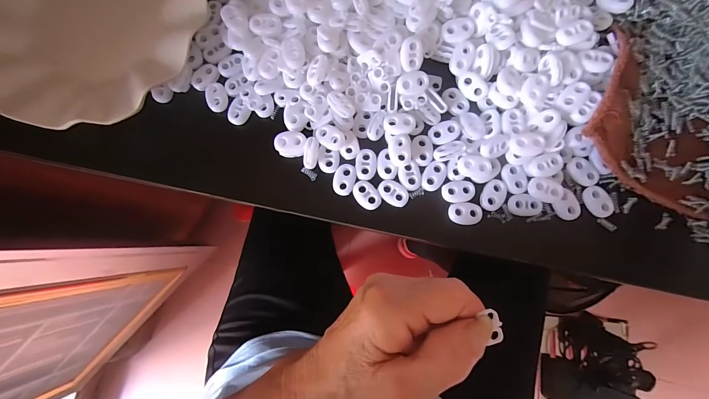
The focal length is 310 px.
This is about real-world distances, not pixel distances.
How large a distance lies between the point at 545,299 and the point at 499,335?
33.3cm

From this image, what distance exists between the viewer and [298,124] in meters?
0.222

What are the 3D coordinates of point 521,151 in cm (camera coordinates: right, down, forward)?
(11.3, -3.2, 20.8)

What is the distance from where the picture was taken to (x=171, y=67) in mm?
224

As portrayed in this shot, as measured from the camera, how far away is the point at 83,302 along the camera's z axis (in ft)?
1.885

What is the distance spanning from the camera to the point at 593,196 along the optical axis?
0.212 meters

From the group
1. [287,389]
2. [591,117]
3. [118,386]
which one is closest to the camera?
[287,389]

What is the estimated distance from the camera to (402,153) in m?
0.215

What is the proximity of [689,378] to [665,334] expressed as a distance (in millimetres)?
140

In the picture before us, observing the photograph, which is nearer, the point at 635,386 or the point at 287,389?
the point at 287,389

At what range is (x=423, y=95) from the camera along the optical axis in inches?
8.60

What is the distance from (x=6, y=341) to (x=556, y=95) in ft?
2.584

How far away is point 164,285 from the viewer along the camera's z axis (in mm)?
758

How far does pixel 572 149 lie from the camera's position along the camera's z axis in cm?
21.6

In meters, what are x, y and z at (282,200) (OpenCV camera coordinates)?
(-0.112, 0.002, 0.482)

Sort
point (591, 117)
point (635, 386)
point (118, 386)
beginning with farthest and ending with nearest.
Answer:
point (118, 386)
point (635, 386)
point (591, 117)

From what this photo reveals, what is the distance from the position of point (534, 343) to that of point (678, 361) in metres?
1.110

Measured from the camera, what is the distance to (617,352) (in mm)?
552

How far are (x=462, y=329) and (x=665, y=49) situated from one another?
0.252m

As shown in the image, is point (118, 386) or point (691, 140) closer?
point (691, 140)

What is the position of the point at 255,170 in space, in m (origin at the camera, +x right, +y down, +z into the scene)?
(-0.141, -0.041, 0.439)

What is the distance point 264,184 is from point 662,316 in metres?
1.384

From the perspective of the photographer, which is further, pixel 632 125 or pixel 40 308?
pixel 40 308
